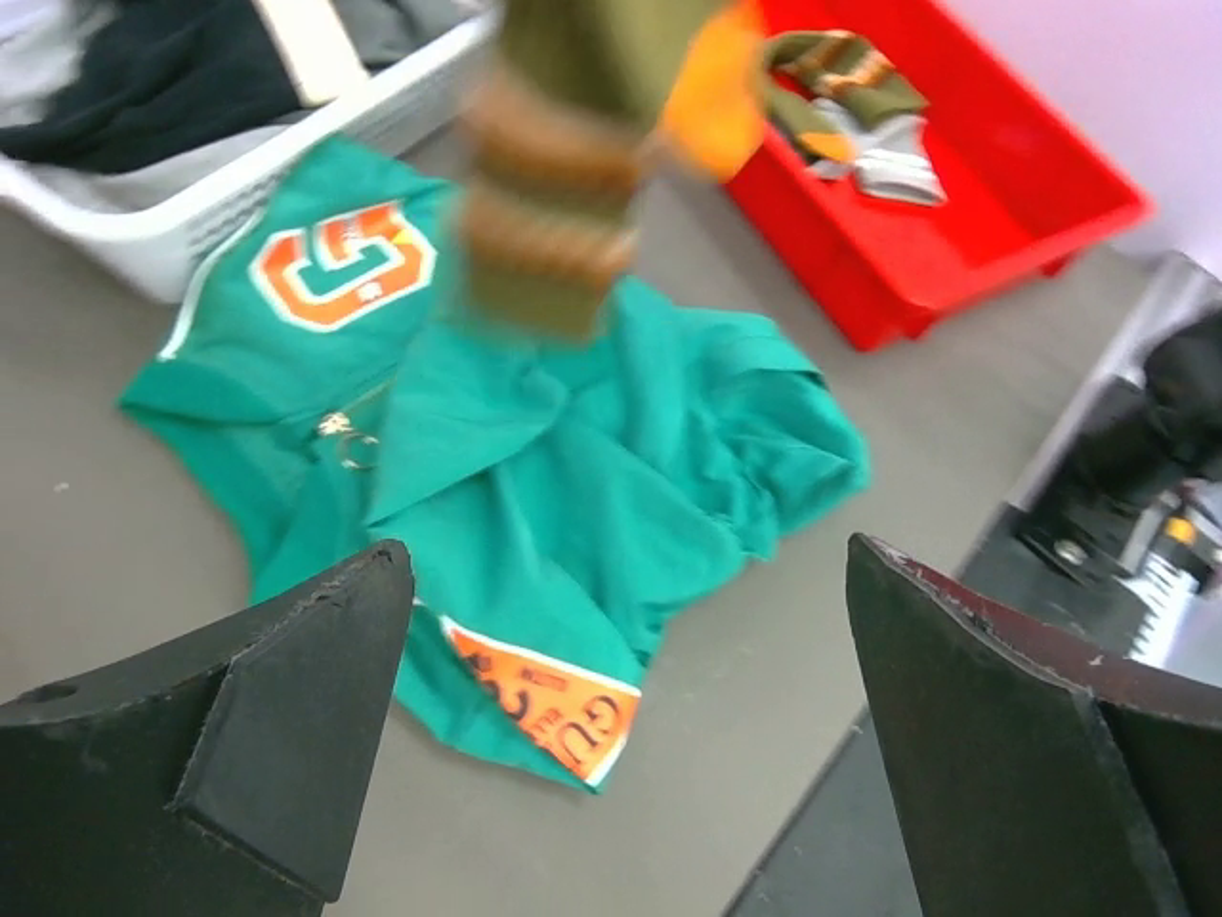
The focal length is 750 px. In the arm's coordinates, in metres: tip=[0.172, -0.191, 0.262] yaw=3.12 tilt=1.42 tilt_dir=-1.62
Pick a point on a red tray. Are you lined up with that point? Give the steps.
Red tray: at (888, 268)
Spot straight below the gripper: (522, 755)
Gap right in the picture ≈ 0.204 m
Gap up in the picture ≈ 0.291 m
Picture right, in the arm's axes = (cos(yaw), sin(yaw)) = (cos(3.12), sin(3.12)) = (-1.000, 0.022)
Picture up, in the arm's axes = (-sin(yaw), cos(yaw)) = (-0.022, -1.000)
Move = gap right × picture right + gap up × picture up = 0.204 × (-1.000, 0.022) + 0.291 × (-0.022, -1.000) = (-0.210, -0.287) m
New position = tip + move = (0.172, -0.191) + (-0.210, -0.287) = (-0.038, -0.478) m
Distance to move = √((-0.210)² + (-0.287)²) = 0.356 m
Lined up (within 0.02 m)? 0.356 ≥ 0.02, so no
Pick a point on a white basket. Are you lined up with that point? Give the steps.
White basket: at (155, 247)
Spot straight below the gripper: (522, 755)
Gap right in the picture ≈ -0.204 m
Gap up in the picture ≈ 0.214 m
Picture right, in the arm's axes = (cos(yaw), sin(yaw)) = (cos(3.12), sin(3.12)) = (-1.000, 0.022)
Picture up, in the arm's axes = (-sin(yaw), cos(yaw)) = (-0.022, -1.000)
Move = gap right × picture right + gap up × picture up = -0.204 × (-1.000, 0.022) + 0.214 × (-0.022, -1.000) = (0.199, -0.218) m
New position = tip + move = (0.172, -0.191) + (0.199, -0.218) = (0.371, -0.409) m
Distance to move = √(0.199² + (-0.218)²) = 0.295 m
Lined up (within 0.02 m)? 0.295 ≥ 0.02, so no
